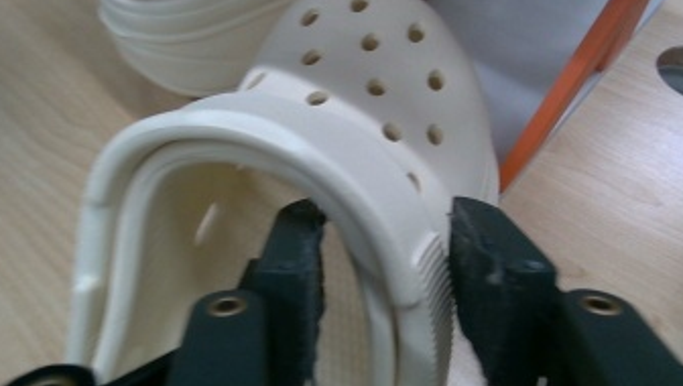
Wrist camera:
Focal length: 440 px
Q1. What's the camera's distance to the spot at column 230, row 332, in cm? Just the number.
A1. 6.3

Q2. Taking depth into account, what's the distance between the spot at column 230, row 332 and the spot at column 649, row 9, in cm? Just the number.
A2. 33.1

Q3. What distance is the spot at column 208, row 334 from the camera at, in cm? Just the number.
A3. 6.2

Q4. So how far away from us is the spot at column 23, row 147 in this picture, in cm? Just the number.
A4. 23.6

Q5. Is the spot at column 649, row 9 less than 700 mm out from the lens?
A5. yep

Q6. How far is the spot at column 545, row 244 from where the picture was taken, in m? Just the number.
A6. 0.196

